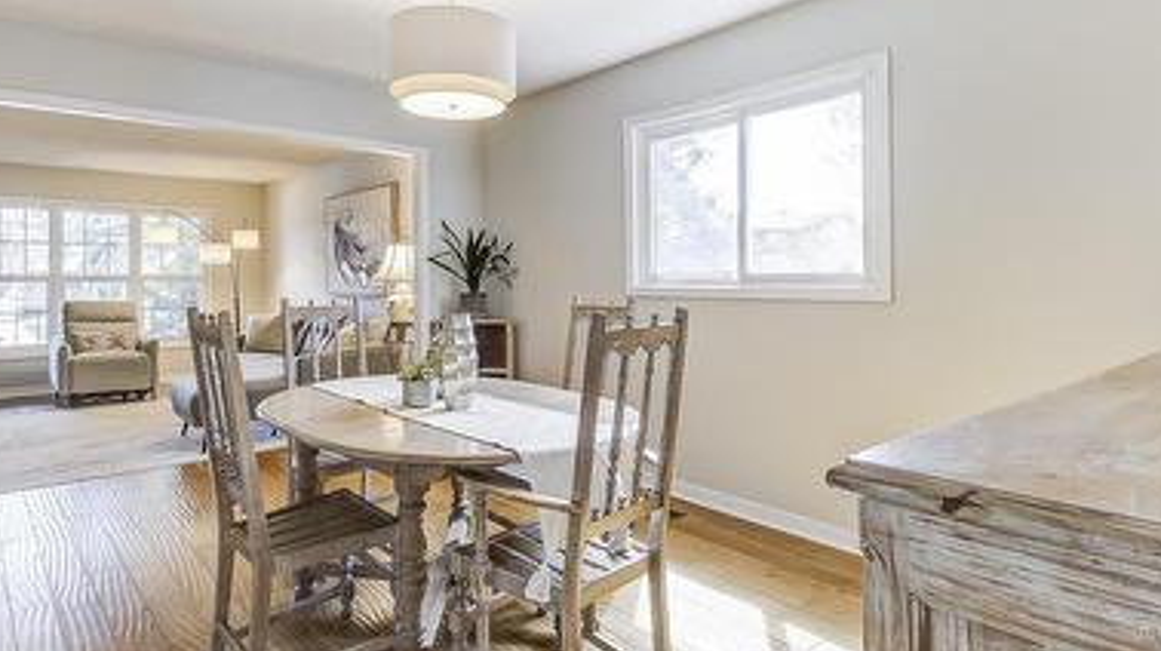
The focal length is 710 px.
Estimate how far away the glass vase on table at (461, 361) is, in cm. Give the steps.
Opposite edges: (460, 312), (459, 409)
Physical span ≈ 33.1 cm
Apparent span = √((460 − 459)² + (409 − 312)²) = 97 px
Depth = focal length × physical span ÷ apparent span = 710 × 33.1 ÷ 97 = 242.3 cm
